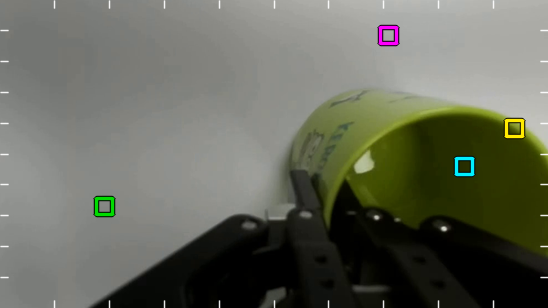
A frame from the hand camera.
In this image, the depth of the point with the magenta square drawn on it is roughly 22.5 cm.
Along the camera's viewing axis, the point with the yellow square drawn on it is 14.3 cm out.
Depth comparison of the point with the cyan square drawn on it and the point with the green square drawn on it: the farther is the point with the green square drawn on it.
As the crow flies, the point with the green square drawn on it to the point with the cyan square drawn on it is 19.3 cm.
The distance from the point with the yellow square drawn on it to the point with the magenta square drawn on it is 10.2 cm.
